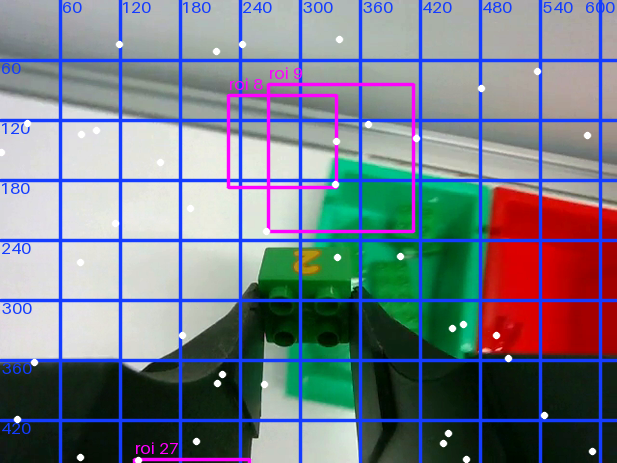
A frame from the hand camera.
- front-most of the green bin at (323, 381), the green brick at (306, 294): The green brick.
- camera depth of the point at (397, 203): 32 centimeters.
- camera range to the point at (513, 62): 31 centimeters.
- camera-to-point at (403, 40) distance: 31 centimeters.
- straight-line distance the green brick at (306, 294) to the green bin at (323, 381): 17 centimeters.
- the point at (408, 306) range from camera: 31 centimeters.
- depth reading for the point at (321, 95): 39 centimeters.
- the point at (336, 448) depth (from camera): 30 centimeters.
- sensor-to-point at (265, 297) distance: 13 centimeters.
